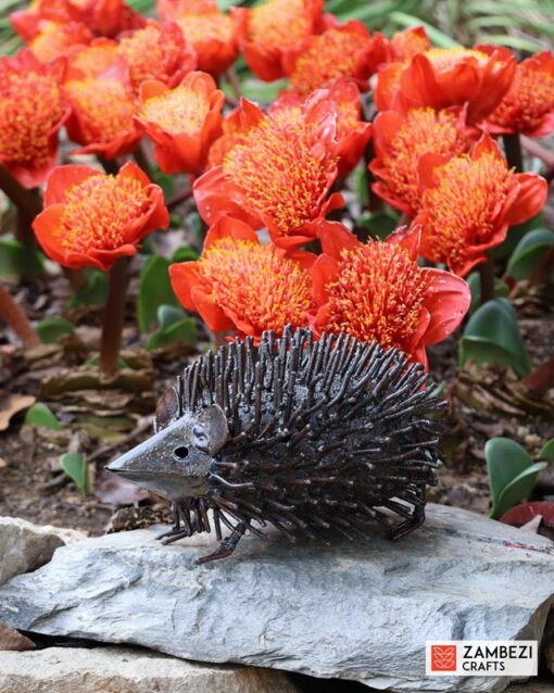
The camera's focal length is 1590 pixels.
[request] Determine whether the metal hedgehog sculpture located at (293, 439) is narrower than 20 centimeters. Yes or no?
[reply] Yes
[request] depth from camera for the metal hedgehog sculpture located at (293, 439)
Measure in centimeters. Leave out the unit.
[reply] 95.2
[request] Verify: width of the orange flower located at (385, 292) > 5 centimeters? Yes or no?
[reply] Yes
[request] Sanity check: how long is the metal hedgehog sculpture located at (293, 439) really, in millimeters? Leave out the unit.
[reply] 204
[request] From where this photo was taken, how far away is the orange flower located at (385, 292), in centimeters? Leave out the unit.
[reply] 106.8
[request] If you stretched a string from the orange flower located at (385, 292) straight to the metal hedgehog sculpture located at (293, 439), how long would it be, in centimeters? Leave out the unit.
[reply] 16.0
